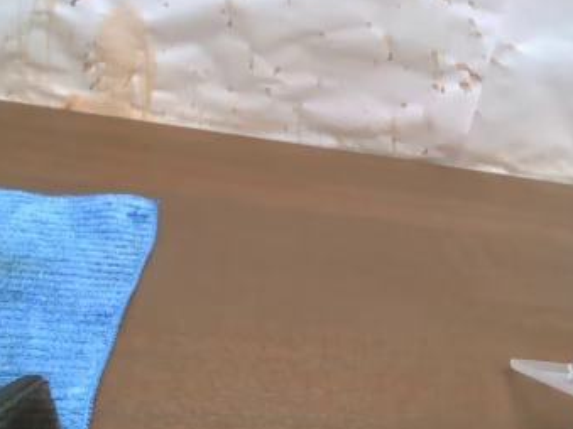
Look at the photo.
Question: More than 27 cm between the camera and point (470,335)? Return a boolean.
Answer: True

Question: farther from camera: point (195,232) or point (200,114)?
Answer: point (200,114)

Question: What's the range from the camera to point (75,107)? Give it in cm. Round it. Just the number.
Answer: 60

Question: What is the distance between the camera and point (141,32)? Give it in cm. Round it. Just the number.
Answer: 57

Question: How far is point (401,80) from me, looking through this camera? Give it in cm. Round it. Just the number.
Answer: 60

